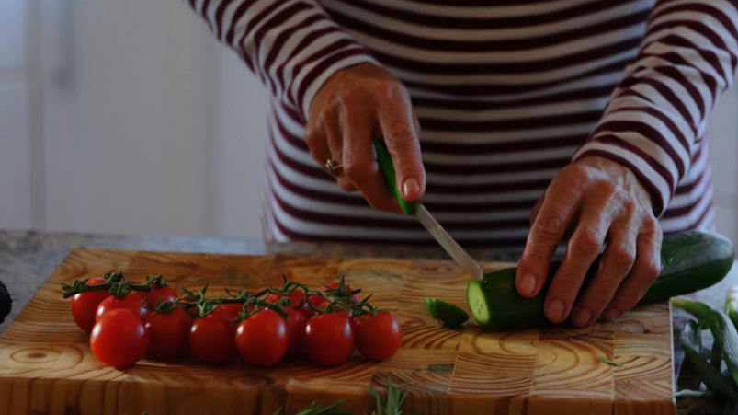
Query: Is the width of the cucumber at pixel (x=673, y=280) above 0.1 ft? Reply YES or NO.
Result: YES
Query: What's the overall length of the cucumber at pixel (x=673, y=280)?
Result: 0.7 ft
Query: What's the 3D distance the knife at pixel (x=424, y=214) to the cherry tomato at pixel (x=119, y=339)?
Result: 0.9 ft
